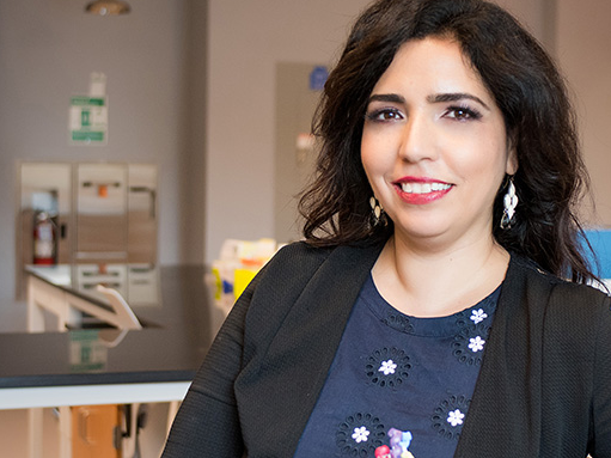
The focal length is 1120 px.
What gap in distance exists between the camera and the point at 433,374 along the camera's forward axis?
4.42 ft

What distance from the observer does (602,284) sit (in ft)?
4.81

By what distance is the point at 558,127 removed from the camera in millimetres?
1387

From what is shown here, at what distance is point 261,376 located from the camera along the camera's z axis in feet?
4.58

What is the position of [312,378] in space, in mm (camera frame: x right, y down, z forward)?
(9, 183, 1366)

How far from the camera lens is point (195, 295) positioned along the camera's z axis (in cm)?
459

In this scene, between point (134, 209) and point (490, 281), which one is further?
point (134, 209)

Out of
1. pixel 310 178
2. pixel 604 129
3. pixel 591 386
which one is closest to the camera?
pixel 591 386

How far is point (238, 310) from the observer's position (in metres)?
1.48

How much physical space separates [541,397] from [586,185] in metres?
0.34

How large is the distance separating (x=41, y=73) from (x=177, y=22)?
0.92 meters

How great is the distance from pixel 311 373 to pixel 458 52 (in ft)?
1.41

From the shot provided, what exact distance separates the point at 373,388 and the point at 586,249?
1.26 ft

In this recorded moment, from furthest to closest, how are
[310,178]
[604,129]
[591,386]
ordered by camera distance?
[604,129]
[310,178]
[591,386]

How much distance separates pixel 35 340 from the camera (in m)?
3.18

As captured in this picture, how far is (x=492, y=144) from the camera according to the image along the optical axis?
4.43 feet

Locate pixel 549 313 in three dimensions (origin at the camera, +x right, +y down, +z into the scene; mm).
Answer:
(291, 101, 1313)

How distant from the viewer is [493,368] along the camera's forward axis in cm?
131

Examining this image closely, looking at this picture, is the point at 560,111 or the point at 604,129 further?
the point at 604,129

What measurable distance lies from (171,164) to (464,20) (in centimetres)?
612

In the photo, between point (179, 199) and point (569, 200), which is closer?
point (569, 200)

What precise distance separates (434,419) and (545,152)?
0.36 meters

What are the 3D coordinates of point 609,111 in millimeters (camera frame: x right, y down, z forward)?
(1983, -769, 7204)
